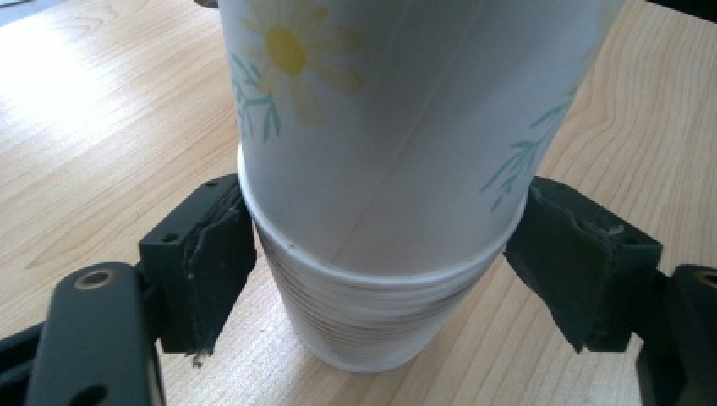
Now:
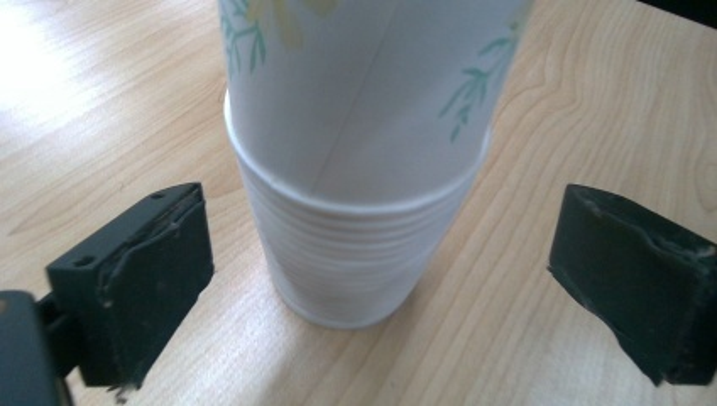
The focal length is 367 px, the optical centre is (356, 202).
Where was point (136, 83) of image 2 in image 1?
[153, 109]
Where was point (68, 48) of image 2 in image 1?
[89, 74]
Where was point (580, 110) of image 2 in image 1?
[613, 129]
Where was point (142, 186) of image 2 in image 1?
[158, 217]
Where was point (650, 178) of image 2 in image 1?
[693, 203]
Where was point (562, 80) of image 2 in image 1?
[592, 96]
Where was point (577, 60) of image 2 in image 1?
[607, 74]
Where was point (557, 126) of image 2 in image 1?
[588, 146]
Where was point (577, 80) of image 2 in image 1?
[608, 96]
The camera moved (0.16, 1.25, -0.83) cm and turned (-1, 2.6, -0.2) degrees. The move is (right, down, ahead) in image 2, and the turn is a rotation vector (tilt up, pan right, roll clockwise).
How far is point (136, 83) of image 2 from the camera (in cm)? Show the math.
In image 1: (153, 109)
Lens distortion: small
Corrected for the turn = (153, 109) rotated by (1, -2.6, 0.2) degrees = (130, 99)
Disparity in y = 99 - 83 = 16 px
Pixels from centre = 99 - 202 = -103 px
Depth = (focal length · move down - pixels from centre · move ahead) / disparity = (367 · 1.25 - (-103) · (-0.83)) / 16 = (458.75 - 85.49) / 16 = 373.26 / 16 = 23.3 cm
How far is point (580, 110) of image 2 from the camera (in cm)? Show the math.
In image 1: (613, 129)
Lens distortion: small
Corrected for the turn = (613, 129) rotated by (1, -2.6, 0.2) degrees = (590, 125)
Disparity in y = 125 - 110 = 15 px
Pixels from centre = 125 - 202 = -77 px
Depth = (focal length · move down - pixels from centre · move ahead) / disparity = (367 · 1.25 - (-77) · (-0.83)) / 15 = (458.75 - 63.91) / 15 = 394.84 / 15 = 26.3 cm
